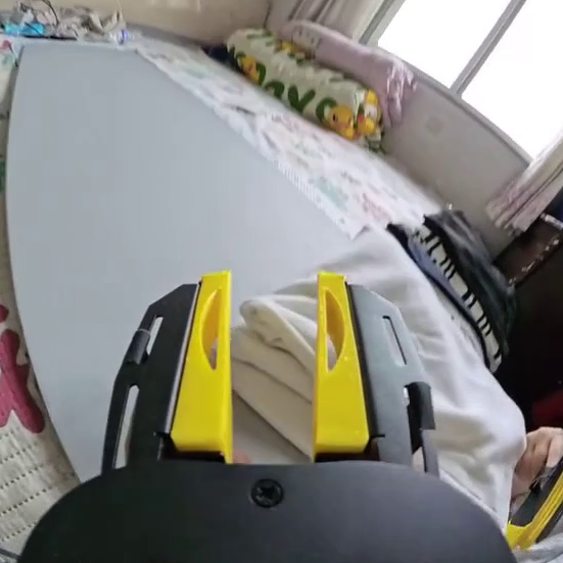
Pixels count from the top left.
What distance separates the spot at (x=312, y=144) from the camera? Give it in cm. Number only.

100.1

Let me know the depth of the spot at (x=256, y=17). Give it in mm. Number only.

1949

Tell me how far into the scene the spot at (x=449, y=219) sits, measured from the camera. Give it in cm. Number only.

77.0

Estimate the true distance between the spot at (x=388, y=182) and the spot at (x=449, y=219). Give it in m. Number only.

0.539

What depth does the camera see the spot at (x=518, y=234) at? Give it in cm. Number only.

146.1

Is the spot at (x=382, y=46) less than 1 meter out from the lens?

no

